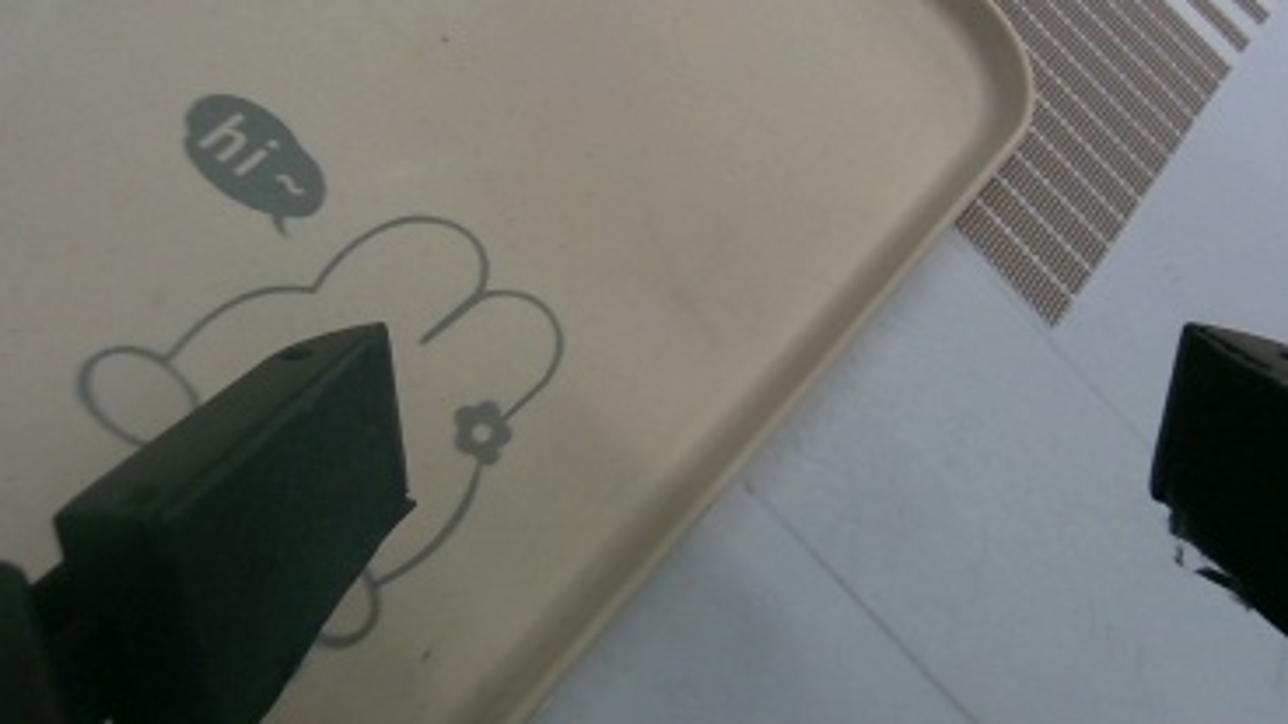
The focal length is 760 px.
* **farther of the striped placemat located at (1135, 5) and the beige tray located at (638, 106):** striped placemat
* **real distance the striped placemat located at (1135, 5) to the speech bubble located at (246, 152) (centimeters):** 28
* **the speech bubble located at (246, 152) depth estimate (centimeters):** 15
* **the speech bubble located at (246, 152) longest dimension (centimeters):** 3
